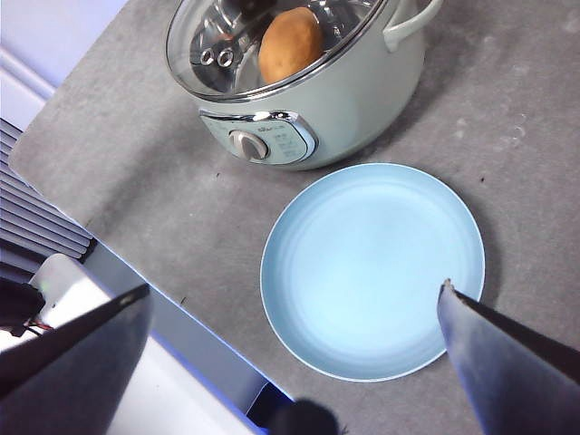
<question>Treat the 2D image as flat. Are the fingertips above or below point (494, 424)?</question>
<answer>above</answer>
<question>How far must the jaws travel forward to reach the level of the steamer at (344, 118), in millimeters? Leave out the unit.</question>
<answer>261</answer>
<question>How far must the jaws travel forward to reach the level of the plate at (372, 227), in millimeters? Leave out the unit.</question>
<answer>246</answer>
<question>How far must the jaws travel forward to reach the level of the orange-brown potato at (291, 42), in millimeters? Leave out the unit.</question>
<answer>324</answer>
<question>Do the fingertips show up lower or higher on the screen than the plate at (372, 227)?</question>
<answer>lower</answer>
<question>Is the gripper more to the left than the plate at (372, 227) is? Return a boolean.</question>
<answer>true</answer>
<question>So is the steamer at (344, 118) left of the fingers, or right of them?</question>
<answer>right</answer>
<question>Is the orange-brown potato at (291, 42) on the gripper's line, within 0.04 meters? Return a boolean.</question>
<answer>false</answer>
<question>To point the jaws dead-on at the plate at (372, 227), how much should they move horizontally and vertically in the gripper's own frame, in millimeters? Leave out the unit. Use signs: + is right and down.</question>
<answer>73, 80</answer>
